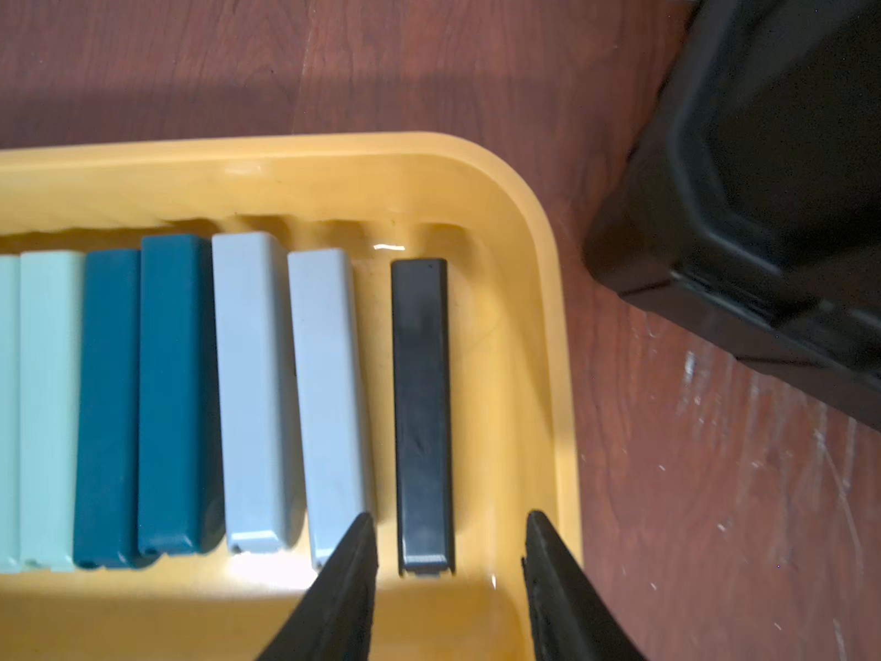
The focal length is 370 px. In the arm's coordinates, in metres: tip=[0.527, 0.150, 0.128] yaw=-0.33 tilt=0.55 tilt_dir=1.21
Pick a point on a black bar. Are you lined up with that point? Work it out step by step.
Black bar: pixel (418, 317)
Where the gripper would land: (455, 452)
Gap right in the picture ≈ -0.019 m
Gap up in the picture ≈ 0.061 m
Picture right, in the arm's axes = (cos(yaw), sin(yaw)) = (cos(-0.33), sin(-0.33)) = (0.946, -0.324)
Picture up, in the arm's axes = (-sin(yaw), cos(yaw)) = (0.324, 0.946)
Move = gap right × picture right + gap up × picture up = -0.019 × (0.946, -0.324) + 0.061 × (0.324, 0.946) = (0.002, 0.064) m
Goal = tip + move = (0.527, 0.150) + (0.002, 0.064) = (0.529, 0.214) m
Length of the move = √(0.002² + 0.064²) = 0.064 m
Lined up (within 0.02 m)? 0.064 ≥ 0.02, so no
